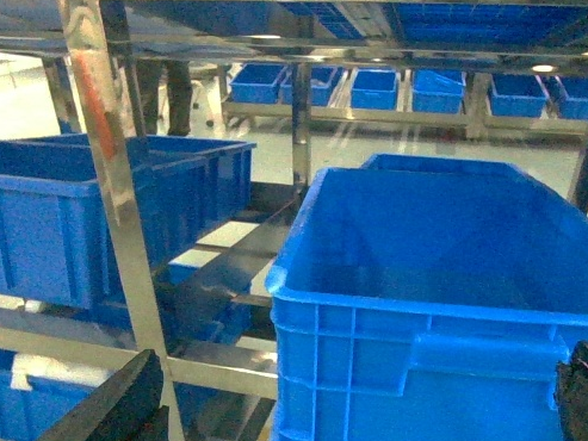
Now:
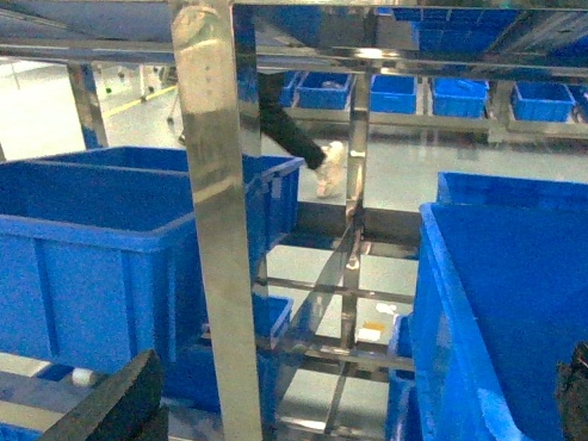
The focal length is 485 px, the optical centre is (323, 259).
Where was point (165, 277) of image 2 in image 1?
[96, 220]
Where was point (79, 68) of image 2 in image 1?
[52, 62]
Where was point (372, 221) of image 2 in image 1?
hidden
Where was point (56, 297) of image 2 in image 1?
[10, 238]
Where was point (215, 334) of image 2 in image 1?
[116, 250]
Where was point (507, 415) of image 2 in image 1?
[279, 276]
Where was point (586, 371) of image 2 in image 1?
on the gripper
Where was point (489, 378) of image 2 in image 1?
[284, 261]
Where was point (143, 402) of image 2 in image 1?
on the gripper
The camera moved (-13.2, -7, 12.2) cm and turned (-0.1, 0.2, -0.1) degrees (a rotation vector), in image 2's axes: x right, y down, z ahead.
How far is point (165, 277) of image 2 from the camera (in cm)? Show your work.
In image 1: (96, 220)
Lens distortion: small
Corrected for the turn = (96, 220) rotated by (0.1, -0.2, 0.1) degrees = (94, 219)
Parallax in x = 94 - 165 = -71 px
Pixels from centre = 94 - 323 = -229 px
Depth = (focal length * move right - pixels from centre * move ahead) / parallax = (485 * (-13.2) - (-229) * 12.2) / (-71) = (-6402 - (-2793.8)) / (-71) = -3608.2 / (-71) = 50.8 cm
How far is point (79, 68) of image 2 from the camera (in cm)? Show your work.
In image 1: (52, 62)
Lens distortion: small
Corrected for the turn = (52, 62) rotated by (0.1, -0.2, 0.1) degrees = (50, 60)
Parallax in x = 50 - 79 = -29 px
Pixels from centre = 50 - 323 = -273 px
Depth = (focal length * move right - pixels from centre * move ahead) / parallax = (485 * (-13.2) - (-273) * 12.2) / (-29) = (-6402 - (-3330.6)) / (-29) = -3071.4 / (-29) = 105.9 cm
